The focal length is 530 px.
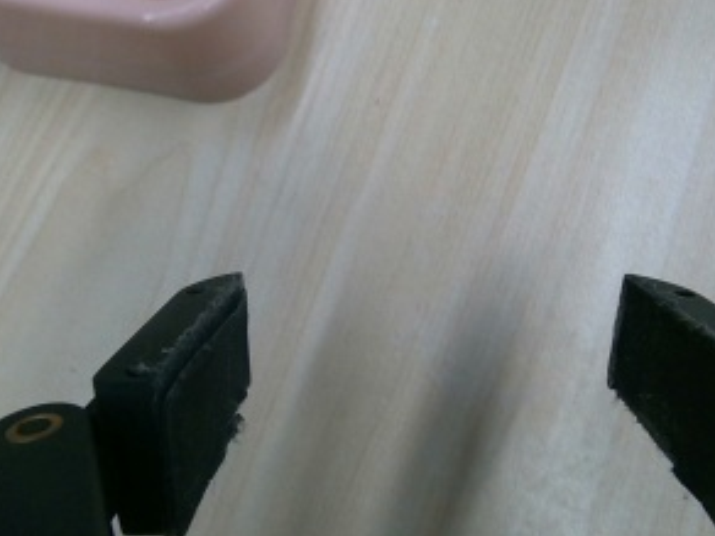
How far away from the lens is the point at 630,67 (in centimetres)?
14.4

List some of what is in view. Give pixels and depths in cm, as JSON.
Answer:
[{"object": "pink dish", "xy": [128, 37], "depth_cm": 12.2}]

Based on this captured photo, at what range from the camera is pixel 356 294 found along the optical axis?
138mm

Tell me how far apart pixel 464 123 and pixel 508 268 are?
0.041 meters

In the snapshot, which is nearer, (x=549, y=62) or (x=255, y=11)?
(x=255, y=11)

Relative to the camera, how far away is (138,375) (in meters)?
0.066

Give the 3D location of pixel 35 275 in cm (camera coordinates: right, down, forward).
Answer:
(-8.4, 0.2, 14.2)

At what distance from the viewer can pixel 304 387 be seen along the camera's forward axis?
13.5 centimetres

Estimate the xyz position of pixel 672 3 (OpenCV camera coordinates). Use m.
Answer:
(0.089, -0.075, 0.146)

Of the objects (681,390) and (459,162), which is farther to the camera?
(459,162)

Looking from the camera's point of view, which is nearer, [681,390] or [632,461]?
[681,390]

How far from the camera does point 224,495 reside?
0.434ft

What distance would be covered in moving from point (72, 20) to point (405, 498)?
5.30 inches

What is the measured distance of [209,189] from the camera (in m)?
0.143

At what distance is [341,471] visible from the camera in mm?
132

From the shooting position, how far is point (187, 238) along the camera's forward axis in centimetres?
14.1

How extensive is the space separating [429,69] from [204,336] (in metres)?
0.102
